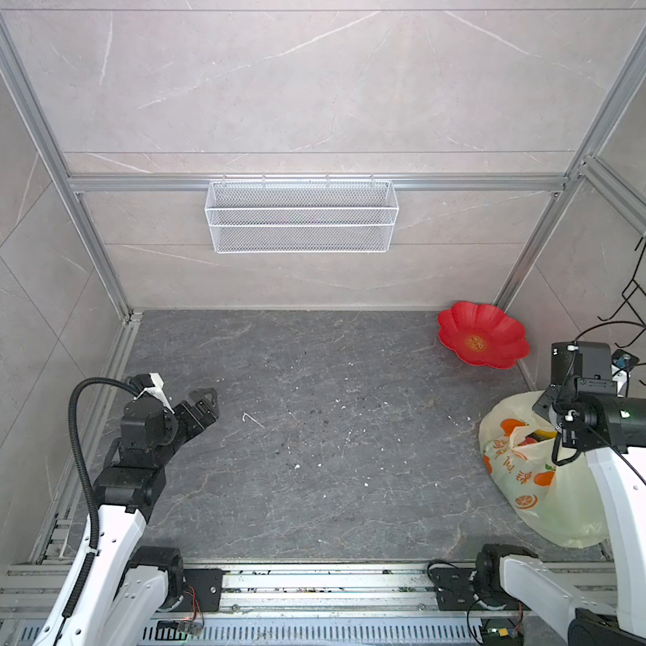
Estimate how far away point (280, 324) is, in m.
1.200
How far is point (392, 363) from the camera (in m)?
1.106
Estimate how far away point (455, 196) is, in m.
0.983
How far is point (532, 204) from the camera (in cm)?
99.8
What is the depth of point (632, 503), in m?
0.408
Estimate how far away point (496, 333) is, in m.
1.165
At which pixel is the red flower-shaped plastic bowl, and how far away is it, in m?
(479, 334), 1.168 m
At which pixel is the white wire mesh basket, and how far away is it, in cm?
(325, 221), 95.7 cm
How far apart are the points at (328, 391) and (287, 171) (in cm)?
55.7
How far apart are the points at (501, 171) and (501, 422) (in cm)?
58.9
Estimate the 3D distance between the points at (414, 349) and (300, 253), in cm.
42.9
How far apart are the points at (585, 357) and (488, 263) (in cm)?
71.0
